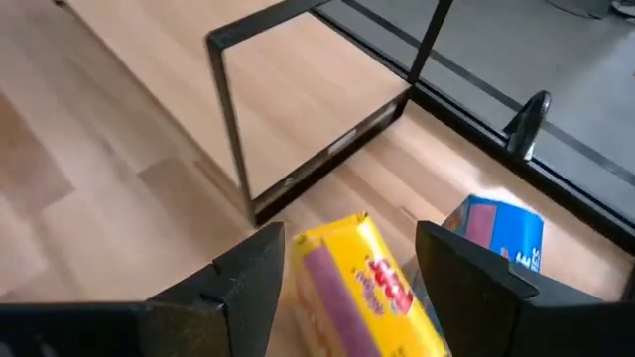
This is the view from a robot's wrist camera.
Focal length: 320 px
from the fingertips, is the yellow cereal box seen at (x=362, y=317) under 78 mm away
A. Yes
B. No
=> A
